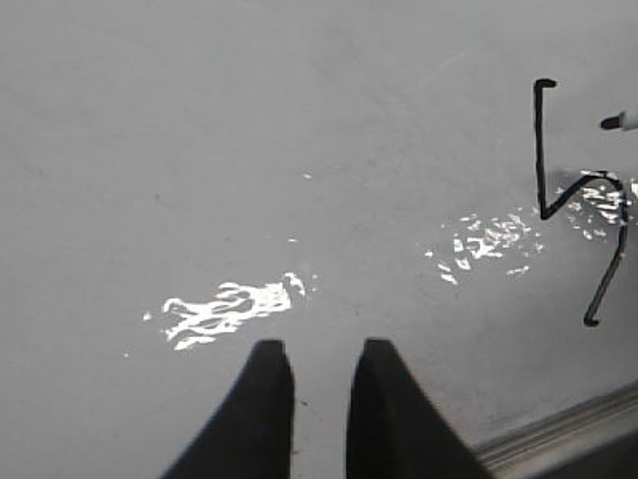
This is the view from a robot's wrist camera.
In this image, the depth of the spot at pixel (386, 51) is roughly 0.301 meters.
The spot at pixel (557, 214) and the spot at pixel (386, 51) sit about 0.102 meters from each other.
The depth at the spot at pixel (358, 168) is 0.295 meters.
In the comparison between the spot at pixel (327, 379) and the spot at pixel (26, 221), the closer to the camera is the spot at pixel (26, 221).
The segment joining the spot at pixel (26, 221) and the spot at pixel (358, 168) has a length of 0.118 meters.
